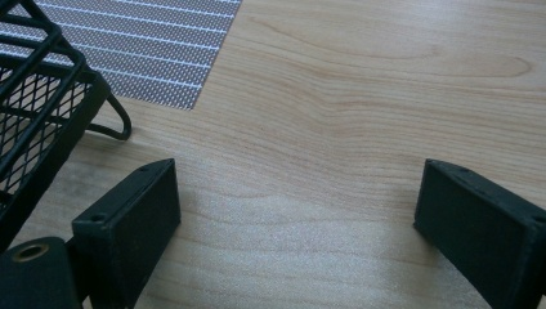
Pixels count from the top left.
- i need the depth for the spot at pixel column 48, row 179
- 7.5 cm
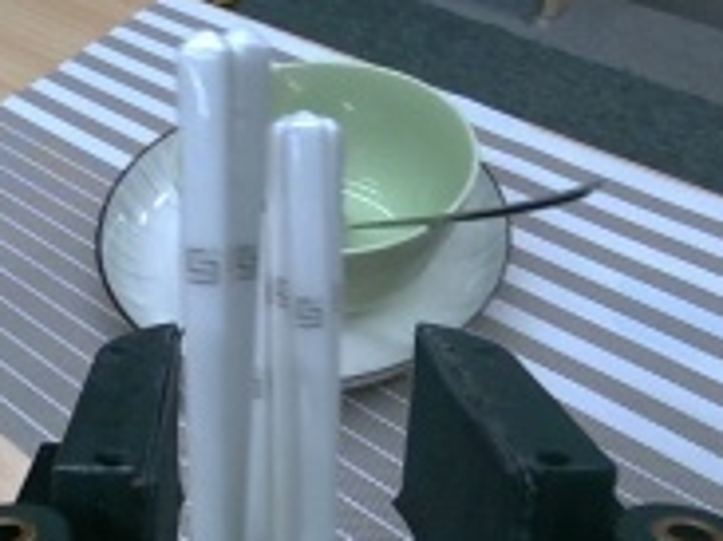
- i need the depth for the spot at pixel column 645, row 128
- 141.8 cm
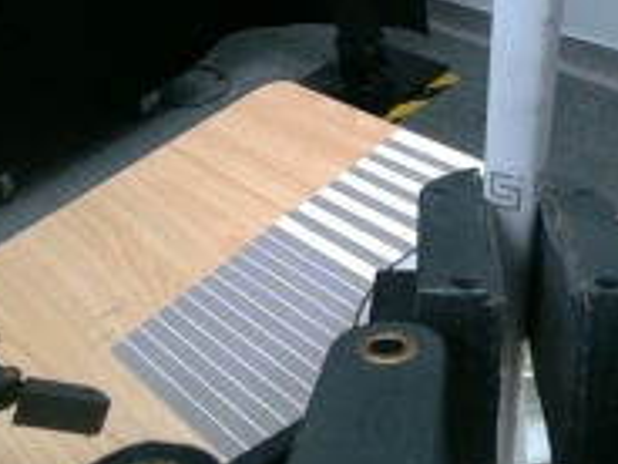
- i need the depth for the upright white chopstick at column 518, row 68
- 8.3 cm
